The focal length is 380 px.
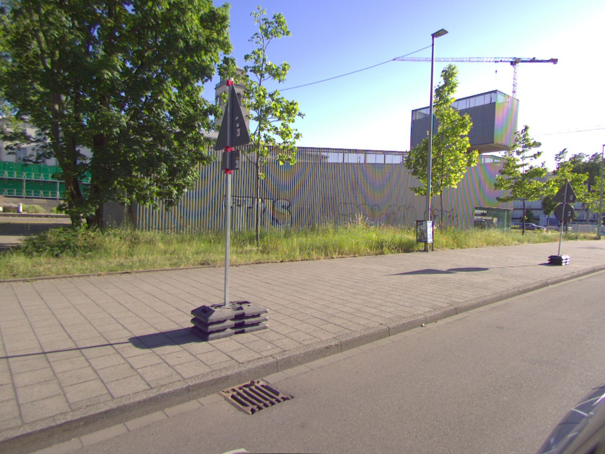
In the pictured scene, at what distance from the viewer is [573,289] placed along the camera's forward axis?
9179 mm

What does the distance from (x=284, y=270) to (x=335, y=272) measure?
1.26m

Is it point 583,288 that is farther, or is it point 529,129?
point 529,129

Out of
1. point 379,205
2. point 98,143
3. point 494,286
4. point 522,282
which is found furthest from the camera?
point 379,205

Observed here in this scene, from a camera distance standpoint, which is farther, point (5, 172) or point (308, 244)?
point (5, 172)

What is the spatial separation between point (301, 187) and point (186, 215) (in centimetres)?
728

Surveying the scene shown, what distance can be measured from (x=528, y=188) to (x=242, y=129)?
29.0 m

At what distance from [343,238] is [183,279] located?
7.17m

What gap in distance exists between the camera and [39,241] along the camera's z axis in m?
9.81

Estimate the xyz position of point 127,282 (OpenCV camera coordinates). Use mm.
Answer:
(-3305, 1012, 6938)

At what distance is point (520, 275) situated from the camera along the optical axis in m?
10.3

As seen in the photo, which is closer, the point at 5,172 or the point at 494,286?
the point at 494,286

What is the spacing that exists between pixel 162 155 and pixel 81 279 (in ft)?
15.8

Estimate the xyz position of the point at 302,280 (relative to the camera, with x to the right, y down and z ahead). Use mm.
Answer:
(1, 1089, 7965)

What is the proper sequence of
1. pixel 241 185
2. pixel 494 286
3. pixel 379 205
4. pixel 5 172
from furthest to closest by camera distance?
1. pixel 5 172
2. pixel 379 205
3. pixel 241 185
4. pixel 494 286

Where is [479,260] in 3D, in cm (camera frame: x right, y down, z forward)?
(603, 109, 1320)

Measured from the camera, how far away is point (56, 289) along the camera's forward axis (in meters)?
6.04

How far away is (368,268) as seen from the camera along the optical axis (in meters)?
10.2

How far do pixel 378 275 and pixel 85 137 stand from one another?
34.9 ft

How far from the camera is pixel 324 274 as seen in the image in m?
8.87

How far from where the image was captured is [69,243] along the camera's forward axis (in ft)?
32.1

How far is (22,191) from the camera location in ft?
200

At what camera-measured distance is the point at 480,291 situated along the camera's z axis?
7924 millimetres
